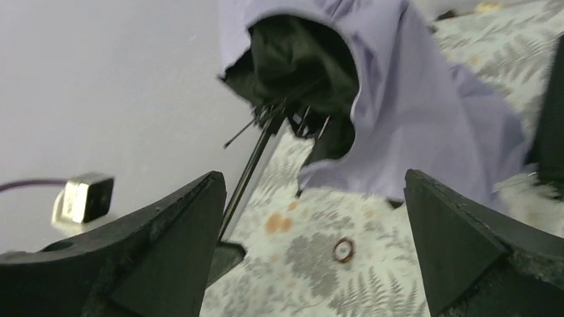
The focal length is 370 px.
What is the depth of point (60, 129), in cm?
67.3
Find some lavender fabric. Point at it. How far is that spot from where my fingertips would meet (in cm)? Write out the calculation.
Where the fingertips would meet: at (314, 179), depth ≈ 14.9 cm
Lavender fabric: at (436, 125), depth ≈ 24.3 cm
Ahead = object depth - fingertip depth = 24.3 - 14.9 = 9.4 cm
Right of the fingertips ≈ 8.0 cm
Down from the fingertips ≈ -2.4 cm
Distance = √(ahead² + right² + down²) = √(9.4² + 8.0² + (-2.4)²) = 12.6 cm
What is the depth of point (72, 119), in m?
0.684
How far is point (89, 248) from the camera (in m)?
0.073
